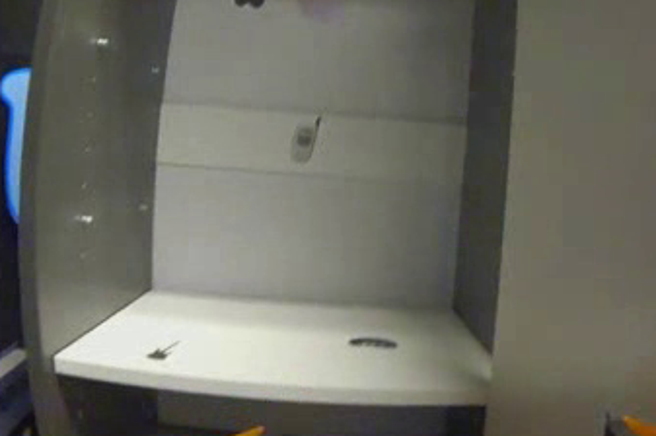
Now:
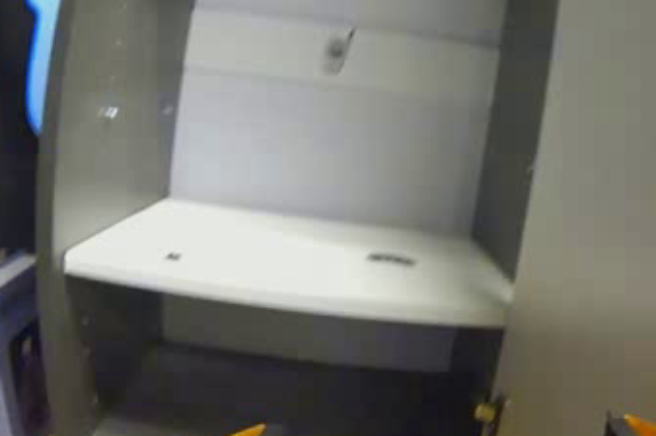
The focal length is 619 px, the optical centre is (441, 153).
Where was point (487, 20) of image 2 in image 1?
[451, 96]
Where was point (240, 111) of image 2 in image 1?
[215, 200]
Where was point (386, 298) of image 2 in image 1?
[371, 383]
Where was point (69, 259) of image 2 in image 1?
[59, 359]
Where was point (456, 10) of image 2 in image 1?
[420, 89]
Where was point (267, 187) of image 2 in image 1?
[248, 273]
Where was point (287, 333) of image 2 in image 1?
[280, 412]
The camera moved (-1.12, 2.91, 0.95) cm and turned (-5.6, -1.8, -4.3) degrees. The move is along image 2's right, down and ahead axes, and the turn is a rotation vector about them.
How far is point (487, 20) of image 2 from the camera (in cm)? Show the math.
Same point in image 1: (451, 96)
Lens distortion: too large to triangulate
Depth ≈ 68.9 cm
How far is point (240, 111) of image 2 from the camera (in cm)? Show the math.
Same point in image 1: (215, 200)
Lens distortion: too large to triangulate
Depth ≈ 65.9 cm
